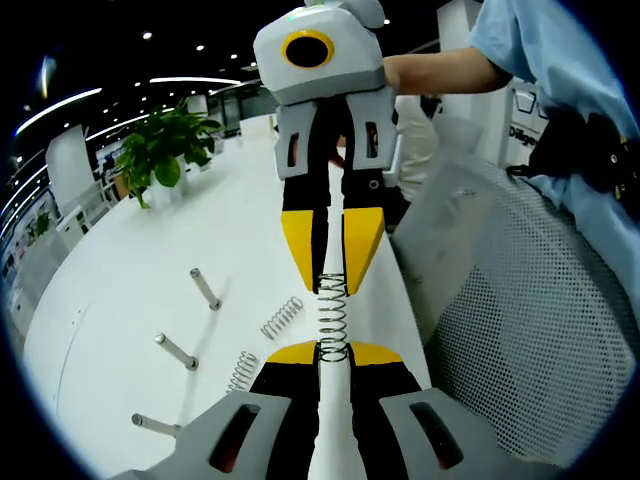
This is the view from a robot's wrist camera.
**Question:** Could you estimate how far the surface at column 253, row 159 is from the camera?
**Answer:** 77.3 cm

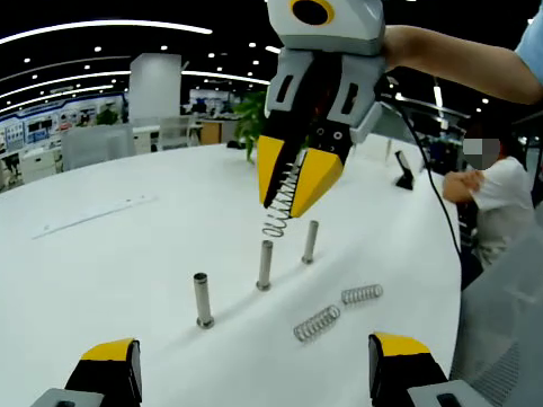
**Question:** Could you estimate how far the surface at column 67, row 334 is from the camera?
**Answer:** 14.2 cm

